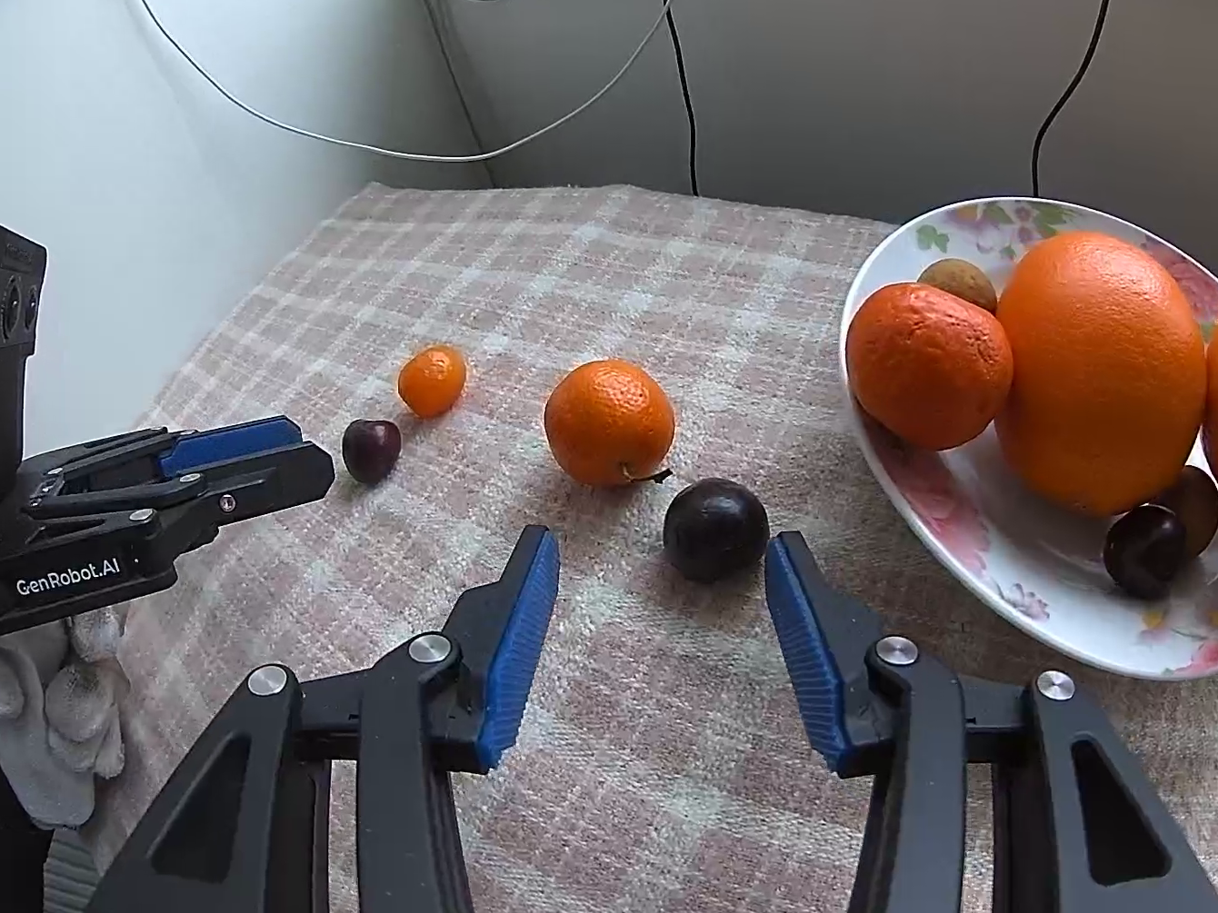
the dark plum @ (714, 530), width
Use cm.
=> 2.7
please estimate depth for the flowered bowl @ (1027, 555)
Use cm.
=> 10.8
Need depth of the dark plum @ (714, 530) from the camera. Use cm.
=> 13.4
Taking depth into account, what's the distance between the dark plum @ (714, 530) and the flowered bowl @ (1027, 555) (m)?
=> 0.078
